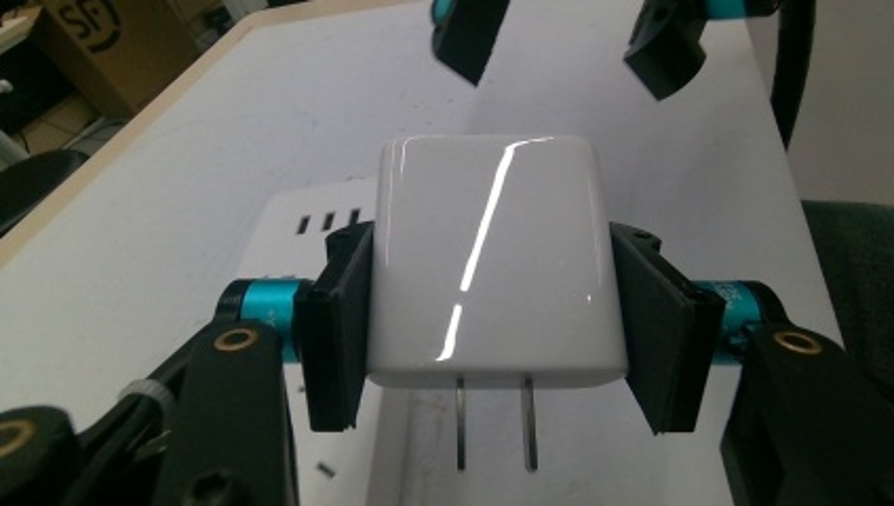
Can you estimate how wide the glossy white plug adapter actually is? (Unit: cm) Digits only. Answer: 4.7
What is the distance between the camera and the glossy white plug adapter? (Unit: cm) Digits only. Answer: 8.5
